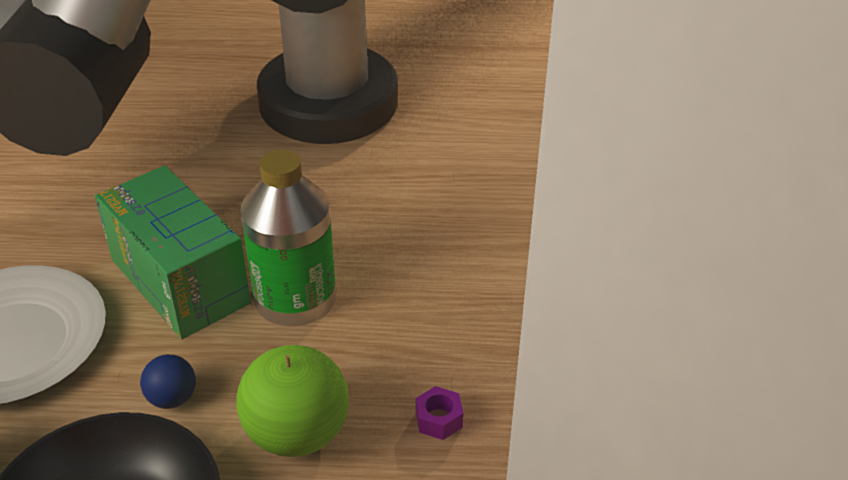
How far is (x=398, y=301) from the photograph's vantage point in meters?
0.833

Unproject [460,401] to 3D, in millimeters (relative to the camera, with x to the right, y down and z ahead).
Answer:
(26, 117, 733)

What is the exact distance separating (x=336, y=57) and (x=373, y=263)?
220 millimetres

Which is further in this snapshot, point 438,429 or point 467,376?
point 467,376

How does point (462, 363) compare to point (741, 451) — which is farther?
point (462, 363)

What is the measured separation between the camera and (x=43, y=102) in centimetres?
80.6

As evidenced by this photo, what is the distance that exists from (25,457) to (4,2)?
15.71 inches

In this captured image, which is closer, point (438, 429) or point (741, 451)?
point (741, 451)

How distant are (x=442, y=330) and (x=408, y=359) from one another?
4.1 centimetres

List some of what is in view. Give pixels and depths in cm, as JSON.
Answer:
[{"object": "nut", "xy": [443, 403], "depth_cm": 74.4}, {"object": "ball", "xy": [168, 381], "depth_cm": 72.3}]

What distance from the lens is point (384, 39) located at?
3.756 ft

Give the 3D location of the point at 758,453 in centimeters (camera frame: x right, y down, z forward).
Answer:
(10.0, 6.4, 30.4)

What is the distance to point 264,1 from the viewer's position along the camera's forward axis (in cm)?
120.9

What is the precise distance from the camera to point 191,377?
736mm

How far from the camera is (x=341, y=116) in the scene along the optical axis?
0.974 metres

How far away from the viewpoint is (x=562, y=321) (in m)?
0.398

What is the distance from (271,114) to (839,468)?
2.593 ft

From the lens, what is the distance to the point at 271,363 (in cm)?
68.9
